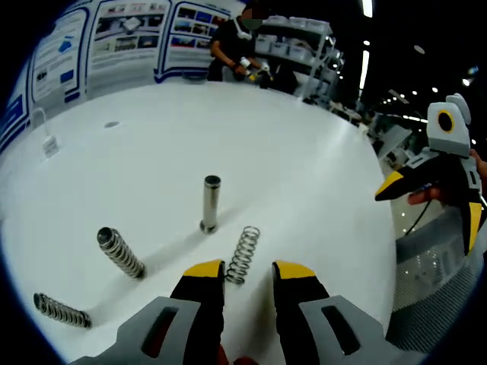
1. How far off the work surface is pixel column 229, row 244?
0 mm
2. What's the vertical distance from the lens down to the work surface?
130 mm
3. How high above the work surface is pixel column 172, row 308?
55 mm
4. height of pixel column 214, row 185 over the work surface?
57 mm
